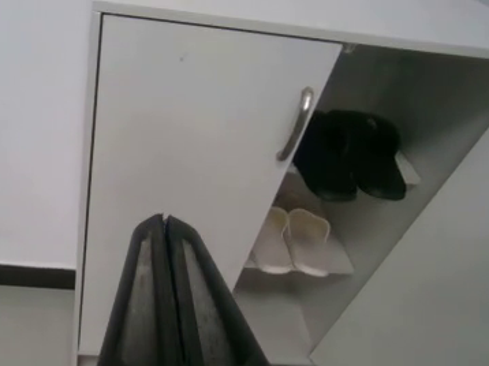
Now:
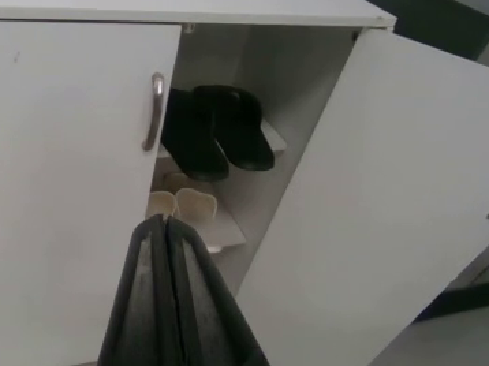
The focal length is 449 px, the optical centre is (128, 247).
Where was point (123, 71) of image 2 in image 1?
[277, 83]
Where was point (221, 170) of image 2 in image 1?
[349, 192]
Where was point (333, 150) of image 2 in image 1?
[475, 191]
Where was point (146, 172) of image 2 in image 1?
[273, 185]
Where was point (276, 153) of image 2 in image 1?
[408, 186]
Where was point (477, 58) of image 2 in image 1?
out of view
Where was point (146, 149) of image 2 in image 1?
[280, 159]
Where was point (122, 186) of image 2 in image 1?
[248, 192]
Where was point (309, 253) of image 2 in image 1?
[425, 294]
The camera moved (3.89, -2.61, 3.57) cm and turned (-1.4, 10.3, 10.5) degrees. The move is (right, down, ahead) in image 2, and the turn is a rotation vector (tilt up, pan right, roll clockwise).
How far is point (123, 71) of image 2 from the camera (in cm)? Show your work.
In image 1: (277, 83)
Lens distortion: small
Without the rotation = (277, 83) rotated by (1.4, -10.3, -10.5) degrees = (161, 60)
Shift in x = 161 − 123 = 38 px
Pixels from centre = 161 − 128 = 33 px
Depth = (focal length × move right − pixels from centre × move ahead) ÷ shift = (449 × 3.89 − 33 × 3.57) ÷ 38 = (1746.61 − 117.81) ÷ 38 = 1628.8 ÷ 38 = 42.9 cm
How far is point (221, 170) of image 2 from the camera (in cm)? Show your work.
In image 1: (349, 192)
Lens distortion: small
Without the rotation = (349, 192) rotated by (1.4, -10.3, -10.5) degrees = (244, 155)
Shift in x = 244 − 221 = 23 px
Pixels from centre = 244 − 128 = 116 px
Depth = (focal length × move right − pixels from centre × move ahead) ÷ shift = (449 × 3.89 − 116 × 3.57) ÷ 23 = (1746.61 − 414.12) ÷ 23 = 1332.49 ÷ 23 = 57.9 cm
